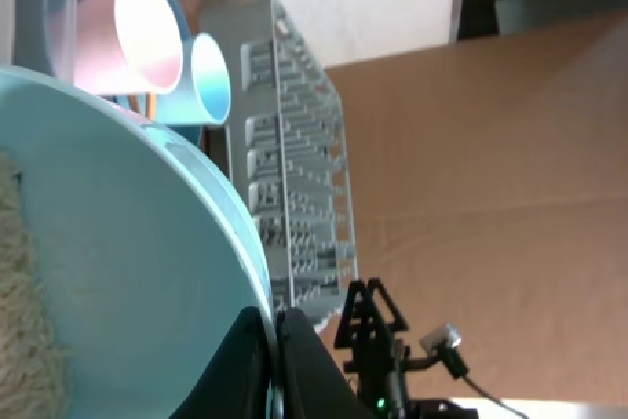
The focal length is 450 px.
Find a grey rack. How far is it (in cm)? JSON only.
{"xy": [270, 66], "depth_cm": 55.0}
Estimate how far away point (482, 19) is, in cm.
103.1
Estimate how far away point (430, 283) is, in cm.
106.0
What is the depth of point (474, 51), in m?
1.08
